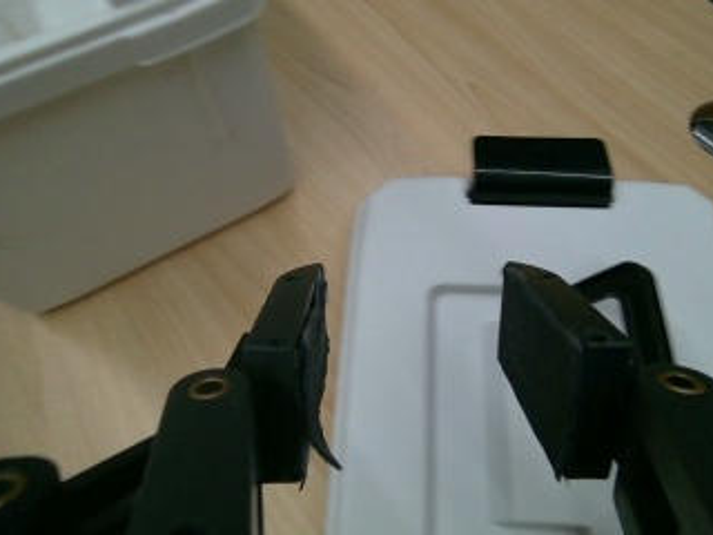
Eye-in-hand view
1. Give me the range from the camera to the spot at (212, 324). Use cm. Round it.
24cm
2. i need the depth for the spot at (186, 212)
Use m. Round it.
0.24m
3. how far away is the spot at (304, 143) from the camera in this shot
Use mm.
291mm
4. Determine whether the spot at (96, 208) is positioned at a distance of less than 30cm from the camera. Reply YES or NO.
YES
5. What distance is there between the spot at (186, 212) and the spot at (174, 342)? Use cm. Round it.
6cm
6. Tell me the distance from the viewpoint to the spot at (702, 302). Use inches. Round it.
8in
